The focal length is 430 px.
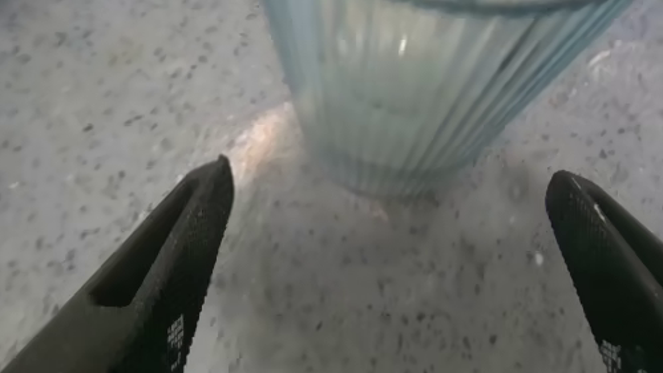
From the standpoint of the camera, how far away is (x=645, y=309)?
77mm

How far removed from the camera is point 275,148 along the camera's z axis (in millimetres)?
167

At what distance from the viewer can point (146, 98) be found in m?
0.173

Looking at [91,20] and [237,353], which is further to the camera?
[91,20]

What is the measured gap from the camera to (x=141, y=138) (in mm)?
168

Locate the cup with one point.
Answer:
[443, 68]

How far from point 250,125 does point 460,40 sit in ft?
0.379

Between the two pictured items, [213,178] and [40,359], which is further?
[213,178]

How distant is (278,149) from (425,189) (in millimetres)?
58

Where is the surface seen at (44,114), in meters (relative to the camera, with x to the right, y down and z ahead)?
(-0.110, -0.027, 0.170)

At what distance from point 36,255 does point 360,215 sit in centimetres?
11.4

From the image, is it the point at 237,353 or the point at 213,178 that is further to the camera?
the point at 237,353

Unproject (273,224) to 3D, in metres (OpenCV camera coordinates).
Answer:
(-0.021, 0.014, 0.157)

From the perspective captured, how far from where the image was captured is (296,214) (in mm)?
158

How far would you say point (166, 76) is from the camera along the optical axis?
0.578 feet

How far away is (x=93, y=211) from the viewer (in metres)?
0.158

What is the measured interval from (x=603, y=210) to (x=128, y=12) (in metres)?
0.190

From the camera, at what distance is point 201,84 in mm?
175
